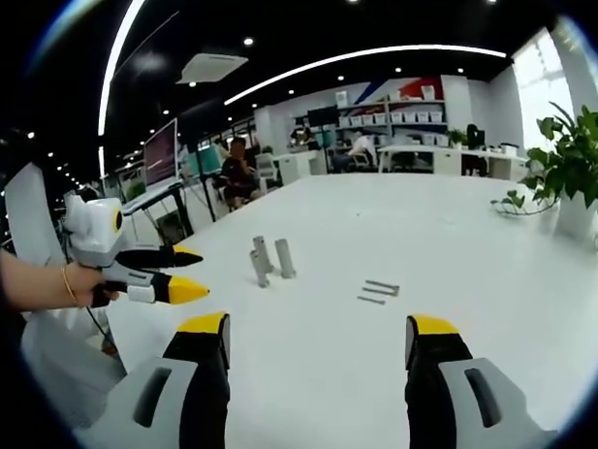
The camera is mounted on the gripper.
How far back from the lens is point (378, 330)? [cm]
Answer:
20.0 cm
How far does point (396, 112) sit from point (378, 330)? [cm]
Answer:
548.9 cm
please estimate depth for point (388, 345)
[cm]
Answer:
17.7 cm
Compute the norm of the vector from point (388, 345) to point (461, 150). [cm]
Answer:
314.5 cm
